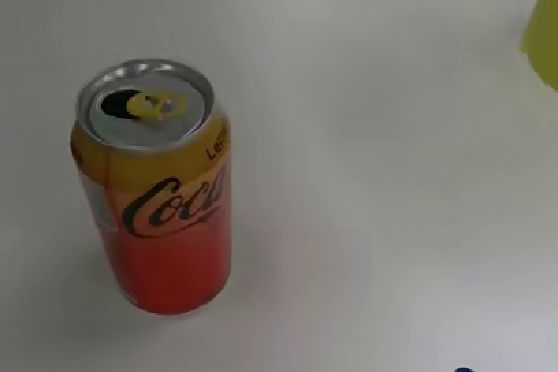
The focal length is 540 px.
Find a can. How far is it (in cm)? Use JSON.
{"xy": [153, 160], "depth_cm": 19.6}
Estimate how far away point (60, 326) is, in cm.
27.8
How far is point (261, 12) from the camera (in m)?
0.471
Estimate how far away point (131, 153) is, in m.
0.196
